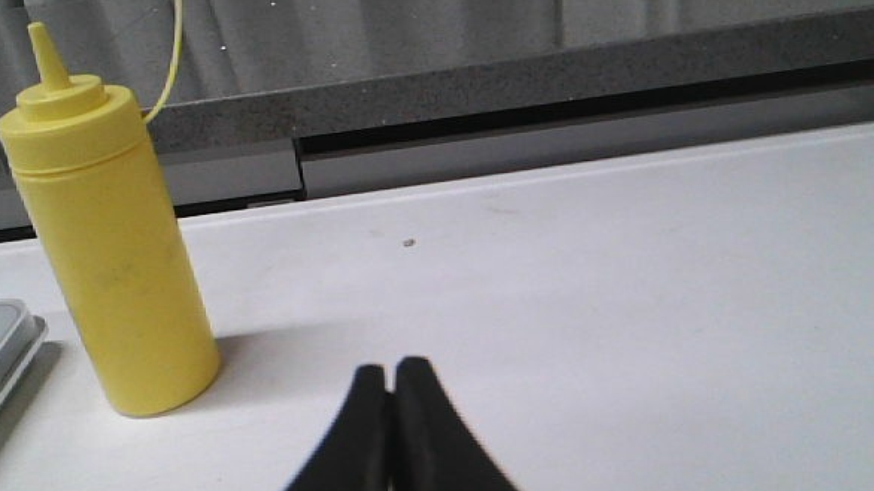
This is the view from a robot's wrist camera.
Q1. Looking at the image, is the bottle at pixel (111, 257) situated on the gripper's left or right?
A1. Left.

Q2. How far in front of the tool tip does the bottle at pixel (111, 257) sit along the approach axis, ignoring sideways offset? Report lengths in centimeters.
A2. 20.7 centimeters.

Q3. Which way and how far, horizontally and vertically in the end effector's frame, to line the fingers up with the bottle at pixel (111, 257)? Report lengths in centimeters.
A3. 13.2 centimeters left, 6.4 centimeters down.

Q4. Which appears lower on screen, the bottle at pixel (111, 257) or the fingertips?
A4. The fingertips.

